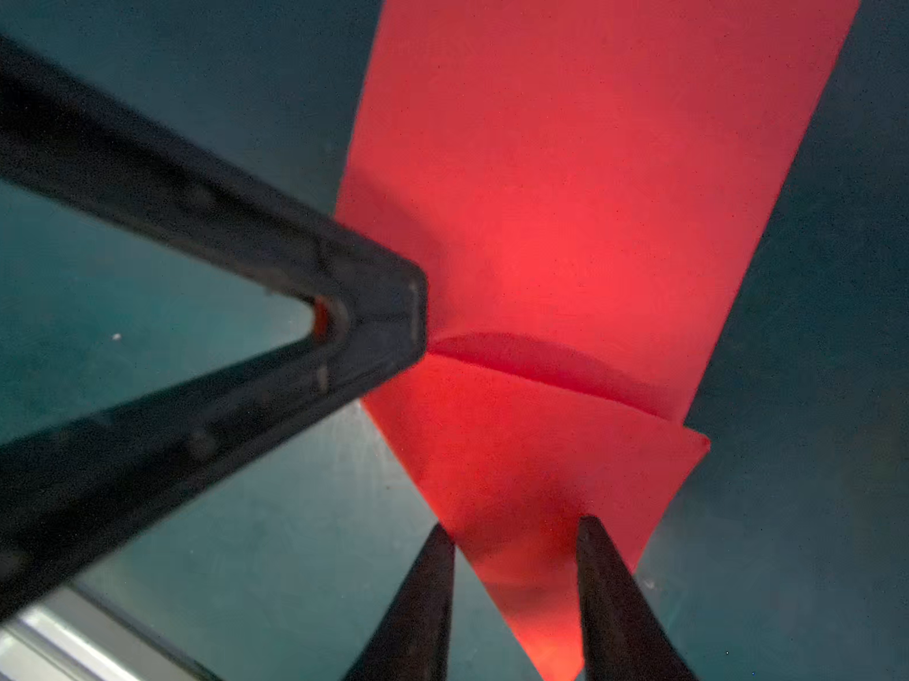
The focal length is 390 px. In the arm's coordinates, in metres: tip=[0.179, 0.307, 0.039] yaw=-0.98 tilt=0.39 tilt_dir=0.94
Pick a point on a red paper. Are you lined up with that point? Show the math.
Red paper: pixel (577, 140)
Going straight down, the gripper lands at: (505, 521)
Error right in the image ≈ 0.018 m
Error up in the image ≈ 0.091 m
Image right, in the arm's axes = (cos(yaw), sin(yaw)) = (cos(-0.98), sin(-0.98)) = (0.557, -0.830)
Image up, in the arm's axes = (-sin(yaw), cos(yaw)) = (0.830, 0.557)
Move = error right × image right + error up × image up = 0.018 × (0.557, -0.830) + 0.091 × (0.830, 0.557) = (0.086, 0.036) m
New position = tip + move = (0.179, 0.307) + (0.086, 0.036) = (0.265, 0.343) m
Length of the move = √(0.086² + 0.036²) = 0.093 m
Lined up (within 0.02 m)? 0.093 ≥ 0.02, so no
